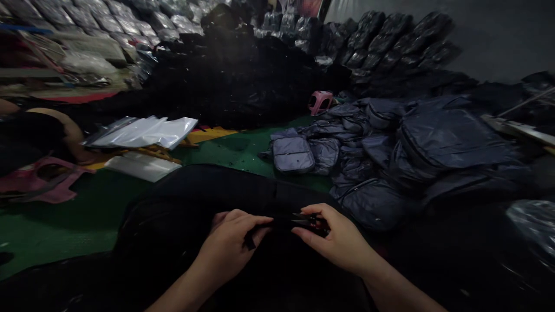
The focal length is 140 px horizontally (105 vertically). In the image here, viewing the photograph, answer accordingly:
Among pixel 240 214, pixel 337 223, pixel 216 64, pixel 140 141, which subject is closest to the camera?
pixel 337 223

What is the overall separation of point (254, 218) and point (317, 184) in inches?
41.19

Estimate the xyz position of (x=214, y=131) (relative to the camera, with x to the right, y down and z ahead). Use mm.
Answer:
(-778, -406, 1595)

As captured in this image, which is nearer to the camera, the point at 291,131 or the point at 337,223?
the point at 337,223

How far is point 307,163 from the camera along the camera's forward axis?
1156 mm

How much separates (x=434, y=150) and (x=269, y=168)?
111.5cm

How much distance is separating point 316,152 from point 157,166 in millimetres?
1300

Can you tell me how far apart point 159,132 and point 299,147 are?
1.092 m

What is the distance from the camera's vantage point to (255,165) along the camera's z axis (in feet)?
4.167

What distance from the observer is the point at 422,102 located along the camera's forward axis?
902mm

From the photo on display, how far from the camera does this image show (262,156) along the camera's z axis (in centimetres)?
131.3

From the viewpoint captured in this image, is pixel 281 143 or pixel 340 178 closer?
pixel 340 178

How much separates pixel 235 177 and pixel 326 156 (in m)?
1.049

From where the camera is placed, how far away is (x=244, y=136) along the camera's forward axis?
164.6 cm

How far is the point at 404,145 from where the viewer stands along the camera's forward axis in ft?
2.952

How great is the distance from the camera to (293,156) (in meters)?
1.212

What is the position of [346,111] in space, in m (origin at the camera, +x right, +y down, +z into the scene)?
(0.695, -0.655, 1.457)

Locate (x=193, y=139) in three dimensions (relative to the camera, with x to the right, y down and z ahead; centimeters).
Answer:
(-93.3, -25.9, 145.1)

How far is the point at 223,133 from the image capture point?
1.598 meters

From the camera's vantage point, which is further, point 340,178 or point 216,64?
point 216,64

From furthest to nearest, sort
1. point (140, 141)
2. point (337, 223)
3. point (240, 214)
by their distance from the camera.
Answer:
point (140, 141), point (240, 214), point (337, 223)

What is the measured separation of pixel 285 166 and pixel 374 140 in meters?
0.753

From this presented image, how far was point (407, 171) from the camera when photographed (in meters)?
0.833
